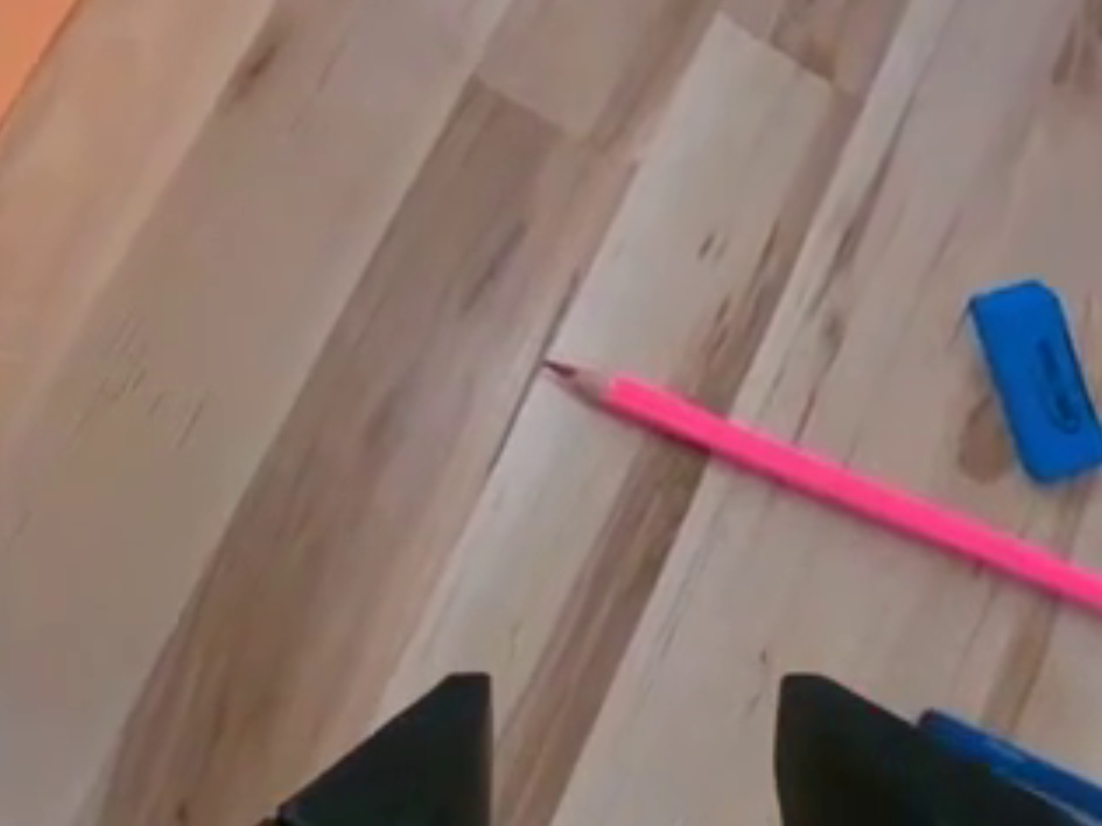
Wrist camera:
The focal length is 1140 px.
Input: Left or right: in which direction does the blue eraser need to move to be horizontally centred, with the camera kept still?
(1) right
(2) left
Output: (2) left
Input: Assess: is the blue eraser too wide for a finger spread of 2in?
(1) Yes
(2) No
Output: (2) No
